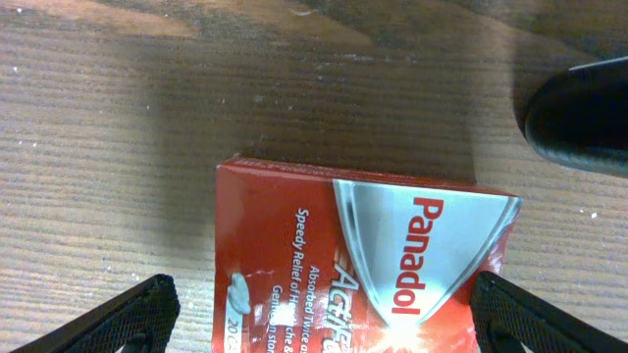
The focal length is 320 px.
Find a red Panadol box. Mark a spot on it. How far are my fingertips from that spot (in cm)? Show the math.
Where the fingertips would meet: at (313, 290), depth ≈ 9.5 cm
Red Panadol box: at (354, 249), depth ≈ 9.3 cm
Ahead = object depth − fingertip depth = 9.3 − 9.5 = -0.2 cm
Right of the fingertips ≈ 1.2 cm
Down from the fingertips ≈ -1.3 cm
Straight-line distance = √(ahead² + right² + down²) = √((-0.2)² + 1.2² + (-1.3)²) = 1.8 cm
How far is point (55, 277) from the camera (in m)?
0.133
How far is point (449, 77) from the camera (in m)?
0.115
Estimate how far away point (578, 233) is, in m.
0.124
